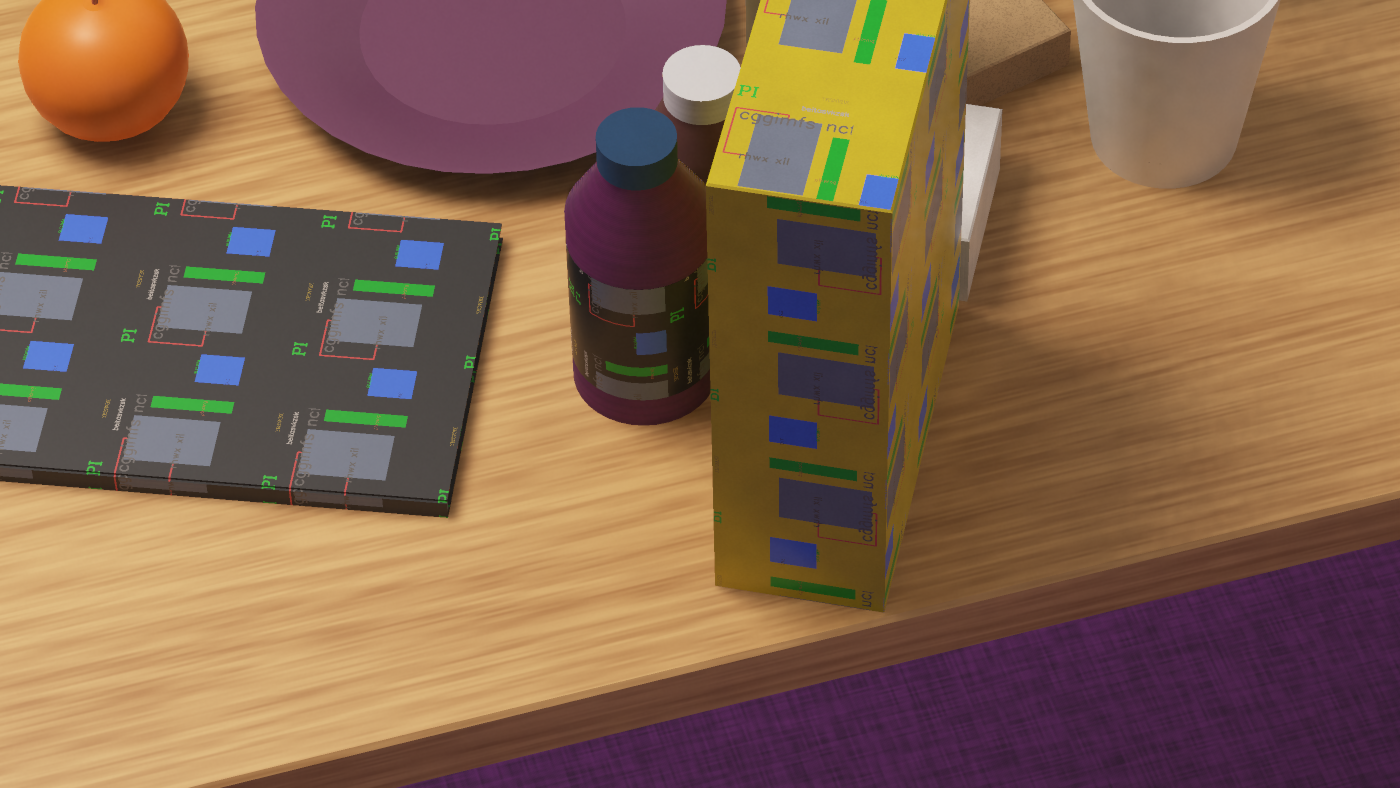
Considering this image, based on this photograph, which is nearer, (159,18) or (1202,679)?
(159,18)

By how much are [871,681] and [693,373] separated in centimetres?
113.2

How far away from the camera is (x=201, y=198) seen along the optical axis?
1.921 meters

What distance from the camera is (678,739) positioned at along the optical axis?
2912 mm

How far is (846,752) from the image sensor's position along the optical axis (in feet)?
9.527

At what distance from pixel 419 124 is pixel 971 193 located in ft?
0.761

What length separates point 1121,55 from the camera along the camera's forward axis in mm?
1854

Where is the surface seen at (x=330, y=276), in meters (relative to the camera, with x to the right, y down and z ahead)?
(-0.145, -0.046, 1.880)

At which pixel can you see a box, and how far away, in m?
(832, 288), 1.647 m

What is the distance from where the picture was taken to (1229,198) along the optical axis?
1912 millimetres

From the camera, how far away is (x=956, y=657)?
295.0 cm

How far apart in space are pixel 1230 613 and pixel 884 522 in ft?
4.142

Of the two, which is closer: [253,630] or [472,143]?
[253,630]

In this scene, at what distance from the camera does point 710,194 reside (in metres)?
1.624

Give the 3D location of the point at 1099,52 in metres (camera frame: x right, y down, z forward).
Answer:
(0.156, -0.133, 1.865)

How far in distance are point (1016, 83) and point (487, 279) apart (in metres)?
0.239

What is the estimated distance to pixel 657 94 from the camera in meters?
1.932

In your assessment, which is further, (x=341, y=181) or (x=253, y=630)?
(x=341, y=181)
